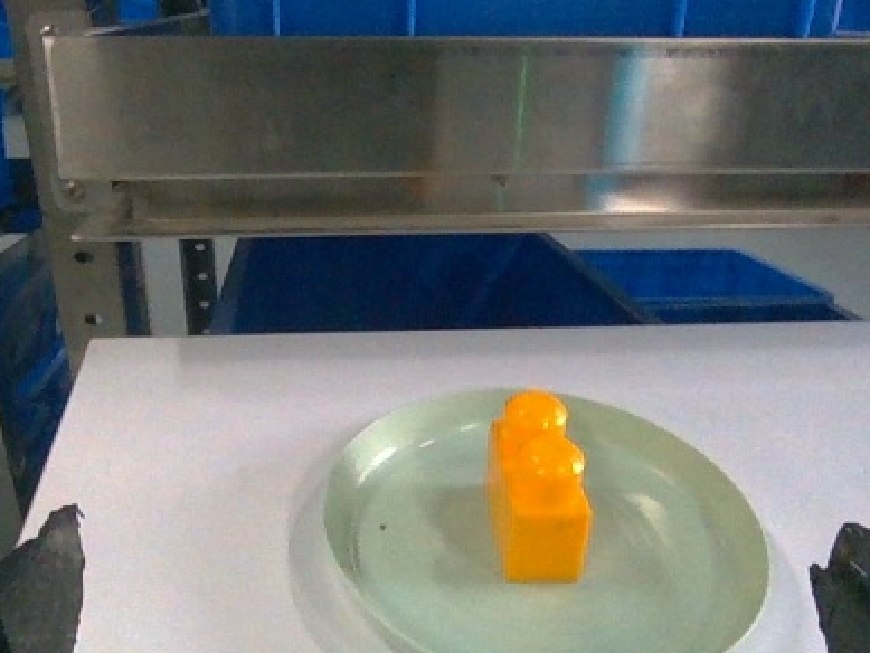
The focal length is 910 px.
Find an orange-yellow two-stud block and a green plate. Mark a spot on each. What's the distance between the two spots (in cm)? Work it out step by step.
Orange-yellow two-stud block: pixel (540, 510), depth ≈ 34.3 cm
Green plate: pixel (669, 593), depth ≈ 35.7 cm
Gap across the image ≈ 6.4 cm
Depth gap = 35.7 − 34.3 = 1.4 cm
Straight-line distance = √(gap across the image² + depth gap²) = √(6.4² + 1.4²) = 6.6 cm
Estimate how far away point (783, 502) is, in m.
0.415
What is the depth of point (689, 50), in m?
0.456
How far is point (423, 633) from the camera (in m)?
0.337
